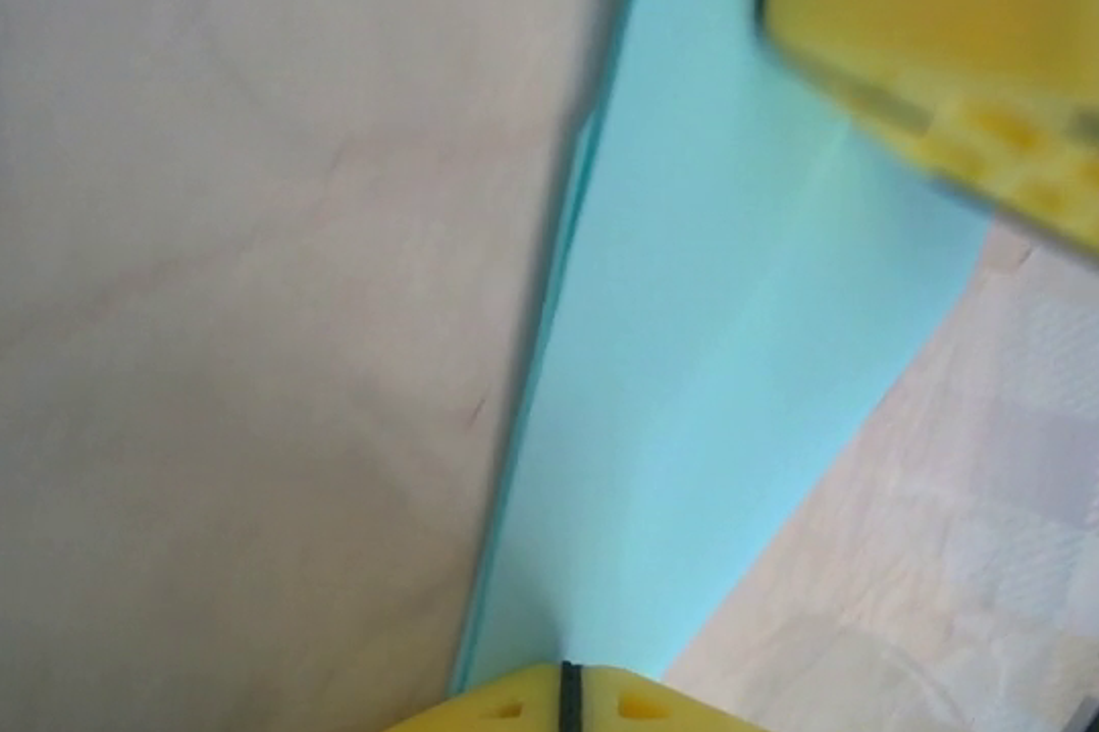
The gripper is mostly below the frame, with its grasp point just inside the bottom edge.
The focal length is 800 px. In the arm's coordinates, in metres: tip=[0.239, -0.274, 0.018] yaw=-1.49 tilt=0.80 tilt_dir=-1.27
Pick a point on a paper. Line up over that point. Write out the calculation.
Paper: pixel (739, 327)
Spot straight below the gripper: (554, 703)
Error right in the image ≈ 0.031 m
Error up in the image ≈ 0.041 m
Image right, in the arm's axes = (cos(yaw), sin(yaw)) = (cos(-1.49), sin(-1.49)) = (0.081, -0.997)
Image up, in the arm's axes = (-sin(yaw), cos(yaw)) = (0.997, 0.081)
Move = error right × image right + error up × image up = 0.031 × (0.081, -0.997) + 0.041 × (0.997, 0.081) = (0.043, -0.028) m
Target = tip + move = (0.239, -0.274) + (0.043, -0.028) = (0.282, -0.302) m
Distance to move = √(0.043² + (-0.028)²) = 0.051 m
Already lined up (within 0.02 m)? 0.051 ≥ 0.02, so no
